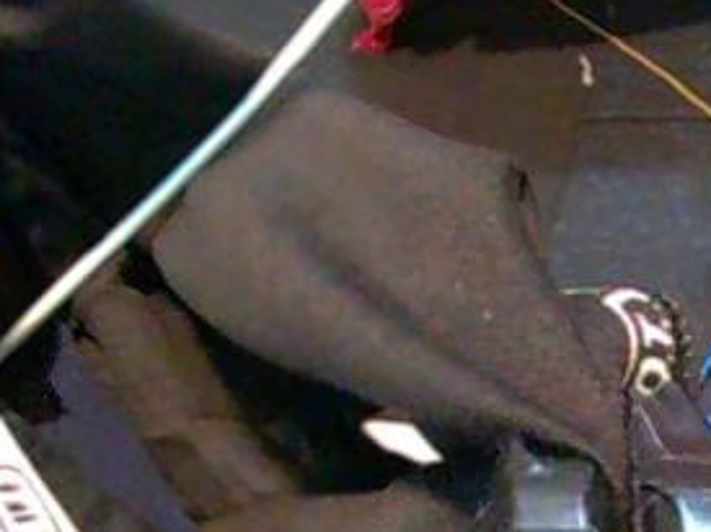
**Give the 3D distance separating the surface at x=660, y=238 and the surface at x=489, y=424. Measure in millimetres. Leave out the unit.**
1019

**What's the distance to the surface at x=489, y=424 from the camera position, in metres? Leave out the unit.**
0.105

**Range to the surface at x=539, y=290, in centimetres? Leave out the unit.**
10.5

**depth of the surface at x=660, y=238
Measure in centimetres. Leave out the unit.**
107.4

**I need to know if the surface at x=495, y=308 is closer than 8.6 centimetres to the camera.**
no

